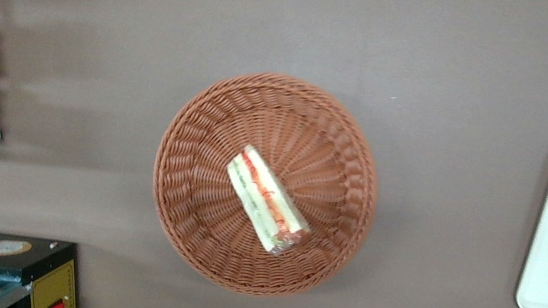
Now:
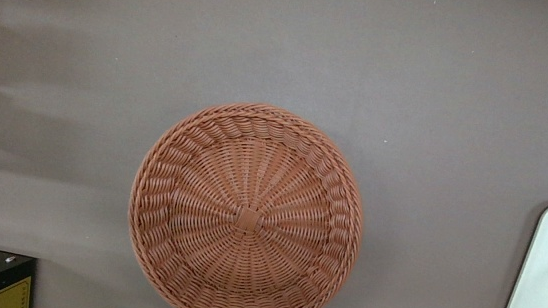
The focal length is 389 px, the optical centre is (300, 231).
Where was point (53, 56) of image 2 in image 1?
[67, 49]
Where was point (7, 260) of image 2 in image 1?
[51, 246]
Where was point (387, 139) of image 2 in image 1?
[395, 95]
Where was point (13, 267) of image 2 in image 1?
[57, 252]
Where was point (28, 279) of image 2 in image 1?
[71, 262]
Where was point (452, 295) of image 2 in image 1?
[472, 245]
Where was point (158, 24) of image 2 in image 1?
[160, 5]
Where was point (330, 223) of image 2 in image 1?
[345, 184]
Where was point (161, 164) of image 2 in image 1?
[178, 142]
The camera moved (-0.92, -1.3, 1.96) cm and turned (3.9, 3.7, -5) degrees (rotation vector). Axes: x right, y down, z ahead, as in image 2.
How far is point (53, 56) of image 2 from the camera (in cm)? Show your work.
In image 1: (67, 49)
Lens distortion: small
Without the rotation = (67, 49) rotated by (-3.9, -3.7, 5) degrees = (56, 53)
Parallax in x = 56 - 53 = 3 px, too small to triangulate
Depth ≈ 49.7 cm
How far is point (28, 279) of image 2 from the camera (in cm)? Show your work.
In image 1: (71, 262)
Lens distortion: small
Without the rotation = (71, 262) rotated by (-3.9, -3.7, 5) degrees = (31, 268)
Parallax in y = 268 - 279 = -11 px
Pixels from centre = 268 - 231 = 37 px
Depth = (focal length × move down - pixels from centre × move ahead) / parallax = (389 × (-1.3) - 37 × 1.96) / (-11) = (-505.7 - 72.52) / (-11) = -578.22 / (-11) = 52.6 cm
